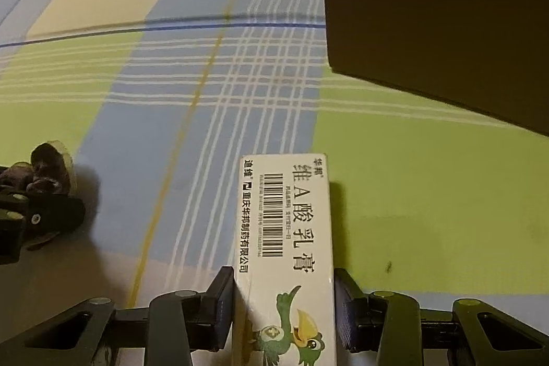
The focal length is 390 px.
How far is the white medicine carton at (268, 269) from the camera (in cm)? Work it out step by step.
True size ≈ 3.4 cm
Edge pixels: (234, 271), (333, 267)
Apparent size = √((333 − 234)² + (271 − 267)²) = 99 px
Distance from the camera = focal length × true size / apparent size = 390 × 3.4 / 99 = 13.4 cm
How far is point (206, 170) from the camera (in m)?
0.21
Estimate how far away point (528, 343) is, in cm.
6.5
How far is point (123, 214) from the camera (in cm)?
20.2
